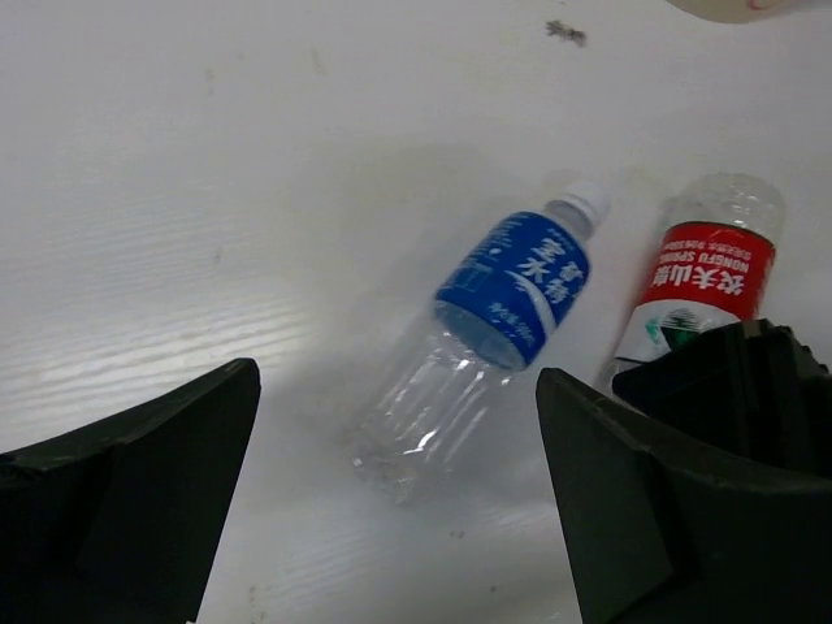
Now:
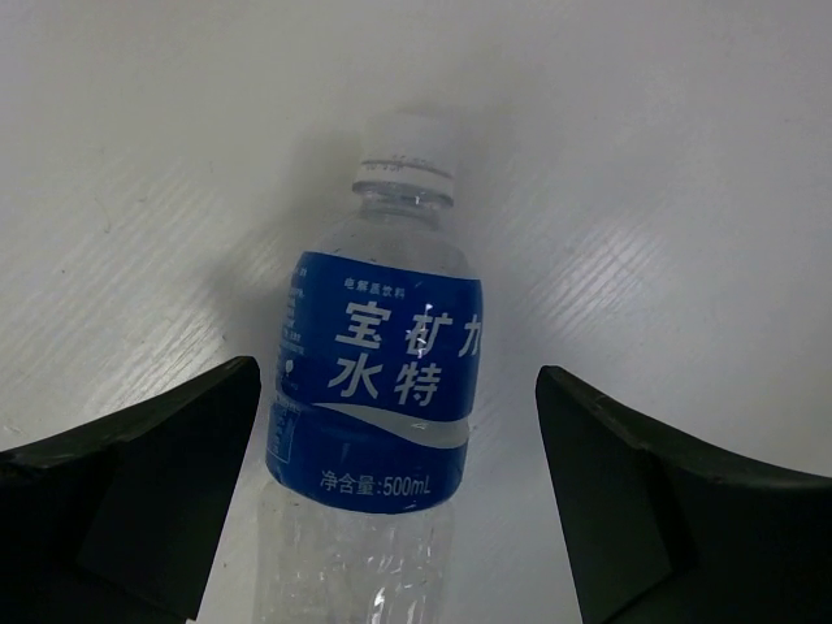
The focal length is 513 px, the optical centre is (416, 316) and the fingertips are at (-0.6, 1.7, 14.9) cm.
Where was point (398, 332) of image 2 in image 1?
[560, 259]
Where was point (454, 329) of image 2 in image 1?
[579, 281]
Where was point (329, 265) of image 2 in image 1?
[540, 219]
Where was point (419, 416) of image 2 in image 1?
[550, 305]
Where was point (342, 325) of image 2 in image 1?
[538, 244]
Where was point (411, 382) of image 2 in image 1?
[554, 288]
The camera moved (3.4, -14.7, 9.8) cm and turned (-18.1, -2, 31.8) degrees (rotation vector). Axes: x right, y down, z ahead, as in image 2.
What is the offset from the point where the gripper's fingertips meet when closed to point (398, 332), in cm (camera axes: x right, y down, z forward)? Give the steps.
In image 1: (560, 259)
Lens distortion: small
With the camera's turn undone = (560, 259) rotated by (18.1, 2, -31.8) degrees = (490, 5)
Disparity in y = 5 − 332 = -327 px
Pixels from centre = 5 − 316 = -311 px
Depth = (focal length × move down − pixels from centre × move ahead) / disparity = (513 × (-14.7) − (-311) × 9.8) / (-327) = (-7541.1 − (-3047.8)) / (-327) = -4493.3 / (-327) = 13.7 cm
Right of the camera = (x − centre x) × depth / focal length = (398 − 416) × 13.7 / 513 = -0.5 cm
Down from the camera = (y − centre y) × depth / focal length = (332 − 316) × 13.7 / 513 = 0.4 cm
Offset = (right, down, depth) − fingertips = (-0.5, 0.4, 13.7) − (-0.6, 1.7, 14.9) = (0.1, -1.3, -1.2) cm
Between the fingers? maybe
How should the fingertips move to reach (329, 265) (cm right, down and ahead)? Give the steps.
In image 1: (540, 219)
Lens distortion: small
With the camera's turn undone = (540, 219) rotated by (18.1, 2, -31.8) degrees = (448, -26)
Disparity in y = -26 − 265 = -291 px
Pixels from centre = -26 − 316 = -342 px
Depth = (focal length × move down − pixels from centre × move ahead) / disparity = (513 × (-14.7) − (-342) × 9.8) / (-291) = (-7541.1 − (-3351.6)) / (-291) = -4189.5 / (-291) = 14.4 cm
Right of the camera = (x − centre x) × depth / focal length = (329 − 416) × 14.4 / 513 = -2.4 cm
Down from the camera = (y − centre y) × depth / focal length = (265 − 316) × 14.4 / 513 = -1.4 cm
Offset = (right, down, depth) − fingertips = (-2.4, -1.4, 14.4) − (-0.6, 1.7, 14.9) = (-1.8, -3.1, -0.5) cm
Between the fingers? no
